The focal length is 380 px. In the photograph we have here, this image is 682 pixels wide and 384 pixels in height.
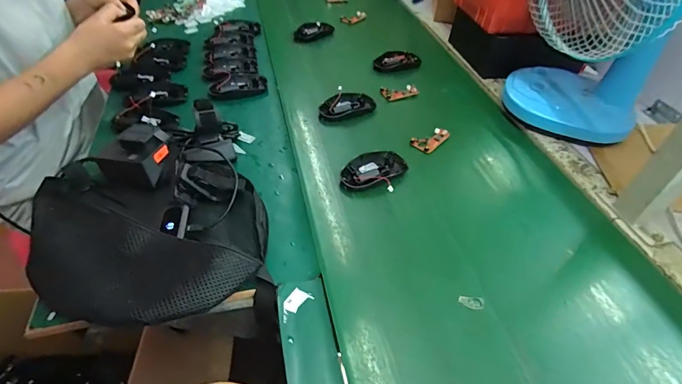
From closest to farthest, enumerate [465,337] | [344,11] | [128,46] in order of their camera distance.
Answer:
1. [465,337]
2. [128,46]
3. [344,11]

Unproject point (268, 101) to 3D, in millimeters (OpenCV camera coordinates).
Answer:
(-132, -164, 682)

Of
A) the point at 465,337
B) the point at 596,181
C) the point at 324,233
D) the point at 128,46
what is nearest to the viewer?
the point at 465,337

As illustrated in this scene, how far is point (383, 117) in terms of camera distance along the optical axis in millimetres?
676

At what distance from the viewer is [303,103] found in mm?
686

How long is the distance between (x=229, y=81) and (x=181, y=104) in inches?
3.77

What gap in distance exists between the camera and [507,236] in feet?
1.596

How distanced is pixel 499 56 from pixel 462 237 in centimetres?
50.8

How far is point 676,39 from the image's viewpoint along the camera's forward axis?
0.671 m

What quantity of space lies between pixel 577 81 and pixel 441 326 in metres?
0.540

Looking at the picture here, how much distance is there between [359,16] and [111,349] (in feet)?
3.797

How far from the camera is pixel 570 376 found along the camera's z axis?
37.1cm

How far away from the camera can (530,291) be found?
43.3 centimetres

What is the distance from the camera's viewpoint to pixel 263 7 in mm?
989

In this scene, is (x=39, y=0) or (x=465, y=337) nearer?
(x=465, y=337)

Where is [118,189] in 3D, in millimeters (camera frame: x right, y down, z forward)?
(-290, -3, 493)

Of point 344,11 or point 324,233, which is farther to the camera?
point 344,11

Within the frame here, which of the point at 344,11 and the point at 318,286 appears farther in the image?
the point at 344,11

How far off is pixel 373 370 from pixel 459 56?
0.711 m

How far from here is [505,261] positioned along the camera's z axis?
0.463 metres

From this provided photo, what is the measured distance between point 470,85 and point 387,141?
26.5cm

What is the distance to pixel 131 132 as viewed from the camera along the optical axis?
0.502 m

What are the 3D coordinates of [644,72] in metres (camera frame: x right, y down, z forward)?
(0.489, -0.192, 0.609)
